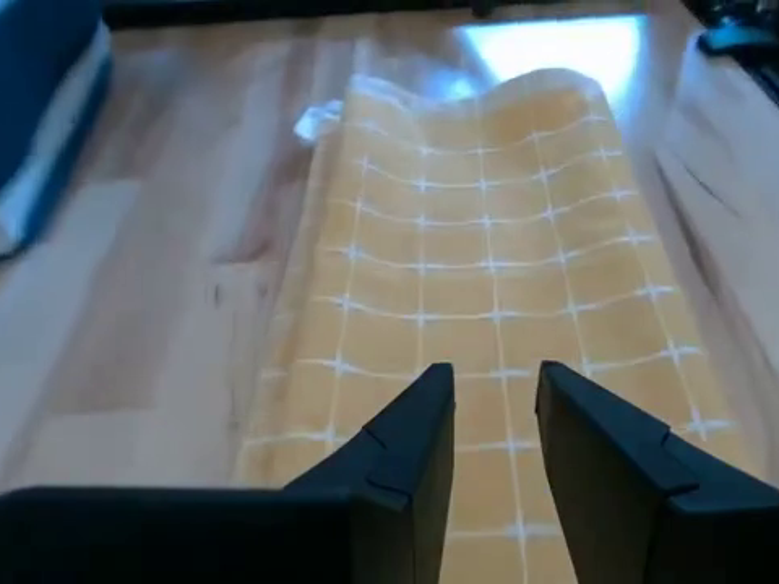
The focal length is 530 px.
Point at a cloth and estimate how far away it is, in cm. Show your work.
Location: (492, 276)
Endpoints: (250, 421), (665, 256)
Apparent span = sqrt((665 - 250)^2 + (421 - 256)^2) = 447 px
Actual span: about 20.8 cm
Distance = focal length * actual span / apparent span = 530 * 20.8 / 447 = 24.7 cm
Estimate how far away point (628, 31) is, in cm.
42.3
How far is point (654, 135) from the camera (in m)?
0.330
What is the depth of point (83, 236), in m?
0.291
